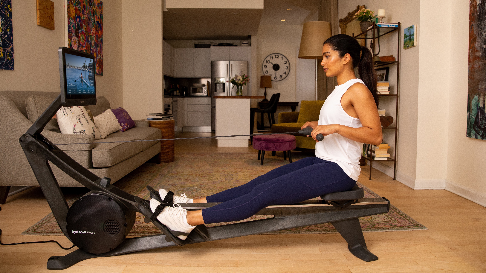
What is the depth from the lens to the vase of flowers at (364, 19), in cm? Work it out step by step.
Edges: (363, 8), (363, 31)
Real span across the line of sight ≈ 25.9 cm
Apparent span = 31 - 8 = 23 px
Focal length ≈ 320 px
Depth = focal length * real span / apparent span = 320 * 25.9 / 23 = 360.3 cm
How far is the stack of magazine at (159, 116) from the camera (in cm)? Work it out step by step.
Edges: (146, 116), (172, 116)
Real span across the line of sight ≈ 35.1 cm
Apparent span = 172 - 146 = 26 px
Depth = focal length * real span / apparent span = 320 * 35.1 / 26 = 432.0 cm
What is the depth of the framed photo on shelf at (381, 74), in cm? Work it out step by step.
Edges: (382, 67), (382, 81)
Real span across the line of sight ≈ 15.7 cm
Apparent span = 81 - 67 = 14 px
Depth = focal length * real span / apparent span = 320 * 15.7 / 14 = 358.9 cm
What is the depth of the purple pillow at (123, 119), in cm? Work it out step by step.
Edges: (119, 107), (128, 129)
Real span across the line of sight ≈ 29.6 cm
Apparent span = sqrt((128 - 119)^2 + (129 - 107)^2) = 24 px
Depth = focal length * real span / apparent span = 320 * 29.6 / 24 = 394.7 cm
